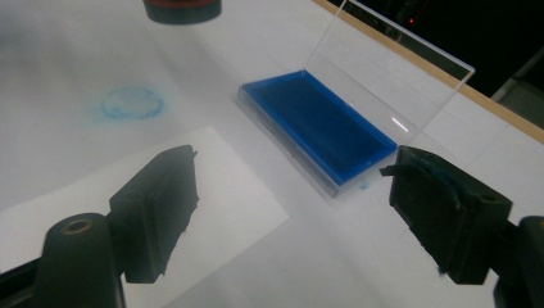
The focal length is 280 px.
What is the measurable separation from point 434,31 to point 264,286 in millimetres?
1876

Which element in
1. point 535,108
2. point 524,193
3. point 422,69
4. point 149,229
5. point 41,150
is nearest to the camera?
point 149,229

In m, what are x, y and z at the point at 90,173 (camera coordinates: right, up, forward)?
(-0.121, -0.014, 0.186)

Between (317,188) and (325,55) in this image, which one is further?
(325,55)

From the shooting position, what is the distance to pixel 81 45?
27.9cm

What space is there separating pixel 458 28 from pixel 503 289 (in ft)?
5.99

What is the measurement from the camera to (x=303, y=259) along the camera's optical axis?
177 millimetres

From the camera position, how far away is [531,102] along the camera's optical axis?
1322 mm

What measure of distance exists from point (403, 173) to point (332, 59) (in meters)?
0.23

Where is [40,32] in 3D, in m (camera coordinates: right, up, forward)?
(-0.232, 0.122, 0.278)

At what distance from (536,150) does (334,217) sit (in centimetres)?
30.2

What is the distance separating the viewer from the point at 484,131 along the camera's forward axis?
0.33m

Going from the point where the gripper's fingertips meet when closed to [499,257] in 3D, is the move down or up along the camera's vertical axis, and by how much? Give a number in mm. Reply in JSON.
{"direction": "down", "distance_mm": 17}

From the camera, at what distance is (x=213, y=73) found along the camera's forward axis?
0.29 metres

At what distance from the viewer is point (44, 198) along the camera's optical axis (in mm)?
168

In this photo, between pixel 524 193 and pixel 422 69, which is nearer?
pixel 422 69

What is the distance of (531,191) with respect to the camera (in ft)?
0.90

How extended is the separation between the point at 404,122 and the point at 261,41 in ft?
0.70

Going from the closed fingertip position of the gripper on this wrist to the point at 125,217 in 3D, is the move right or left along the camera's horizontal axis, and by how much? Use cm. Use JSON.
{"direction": "left", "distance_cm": 4.2}

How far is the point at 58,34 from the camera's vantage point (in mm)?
284

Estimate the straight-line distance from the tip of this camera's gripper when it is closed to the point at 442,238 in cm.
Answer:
5.5

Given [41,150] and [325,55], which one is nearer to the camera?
[41,150]

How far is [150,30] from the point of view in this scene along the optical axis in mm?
328

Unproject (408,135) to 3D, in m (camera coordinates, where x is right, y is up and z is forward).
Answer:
(0.126, 0.017, 0.256)

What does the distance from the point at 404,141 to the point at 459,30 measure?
1620 millimetres

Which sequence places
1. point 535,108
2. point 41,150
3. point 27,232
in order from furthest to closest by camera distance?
1. point 535,108
2. point 41,150
3. point 27,232

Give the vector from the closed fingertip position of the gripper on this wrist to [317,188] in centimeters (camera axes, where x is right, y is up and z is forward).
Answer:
(2.7, -2.0, 10.7)
